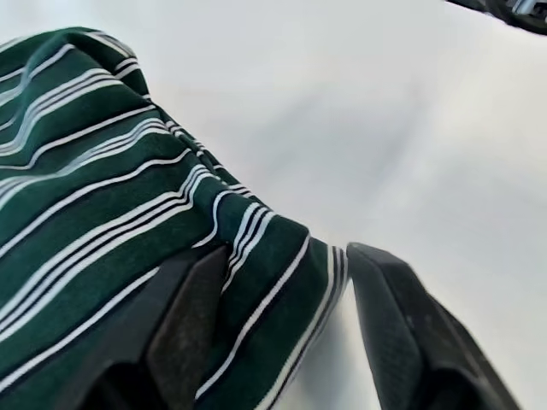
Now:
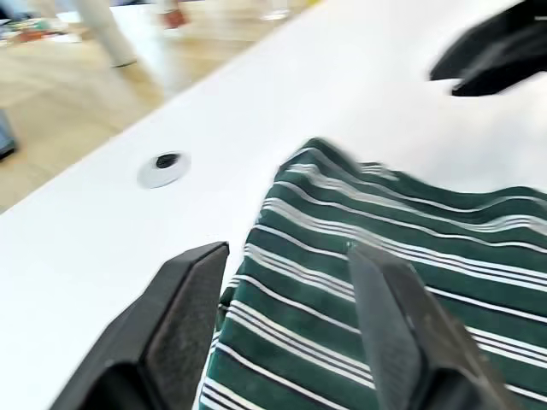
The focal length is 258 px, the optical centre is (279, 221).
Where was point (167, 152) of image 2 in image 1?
out of view
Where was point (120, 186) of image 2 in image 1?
out of view
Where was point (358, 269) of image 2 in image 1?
on the gripper
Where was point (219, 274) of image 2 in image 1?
on the gripper
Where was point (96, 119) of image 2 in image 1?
out of view
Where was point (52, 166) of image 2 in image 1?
out of view
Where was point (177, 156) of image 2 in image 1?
out of view
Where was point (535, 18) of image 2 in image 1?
out of view
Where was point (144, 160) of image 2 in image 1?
out of view
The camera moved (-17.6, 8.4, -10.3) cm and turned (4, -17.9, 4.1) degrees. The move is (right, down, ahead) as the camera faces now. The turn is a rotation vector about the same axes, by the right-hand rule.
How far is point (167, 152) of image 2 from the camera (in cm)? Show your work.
Same point in image 1: out of view, so can't triangulate
Depth: about 29.3 cm
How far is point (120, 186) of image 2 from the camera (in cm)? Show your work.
Same point in image 1: out of view, so can't triangulate
Depth: about 26.8 cm
